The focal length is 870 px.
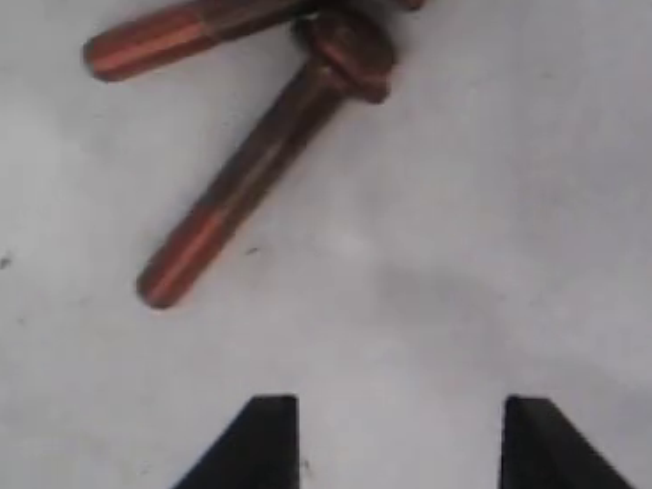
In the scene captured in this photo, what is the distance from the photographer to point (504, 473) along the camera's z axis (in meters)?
0.112

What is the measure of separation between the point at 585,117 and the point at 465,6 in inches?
1.15

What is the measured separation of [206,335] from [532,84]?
0.276 feet

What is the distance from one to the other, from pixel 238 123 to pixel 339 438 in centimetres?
6.7

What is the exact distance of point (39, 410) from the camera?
8.01 inches

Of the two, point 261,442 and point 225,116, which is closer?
point 261,442

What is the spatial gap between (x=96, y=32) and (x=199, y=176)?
1.38 inches

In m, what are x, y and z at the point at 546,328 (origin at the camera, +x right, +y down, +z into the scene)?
(0.041, 0.016, 0.160)

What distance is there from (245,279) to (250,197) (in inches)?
0.80

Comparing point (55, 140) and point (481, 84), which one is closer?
point (481, 84)

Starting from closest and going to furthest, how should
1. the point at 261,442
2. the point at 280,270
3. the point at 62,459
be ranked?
the point at 261,442 → the point at 280,270 → the point at 62,459

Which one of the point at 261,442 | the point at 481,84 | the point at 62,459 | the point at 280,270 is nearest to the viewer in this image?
the point at 261,442

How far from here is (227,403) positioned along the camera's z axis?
187 millimetres

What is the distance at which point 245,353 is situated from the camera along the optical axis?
18.3 centimetres

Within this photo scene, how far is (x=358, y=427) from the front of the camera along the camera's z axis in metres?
0.178

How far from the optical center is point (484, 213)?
0.160 meters

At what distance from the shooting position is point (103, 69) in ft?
0.568

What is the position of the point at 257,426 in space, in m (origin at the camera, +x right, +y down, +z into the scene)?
(-0.008, 0.022, 0.105)

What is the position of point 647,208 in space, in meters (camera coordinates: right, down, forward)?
(0.056, -0.006, 0.150)

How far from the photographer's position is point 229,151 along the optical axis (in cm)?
17.5

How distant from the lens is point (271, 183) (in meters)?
0.166

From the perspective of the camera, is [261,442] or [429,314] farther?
[429,314]
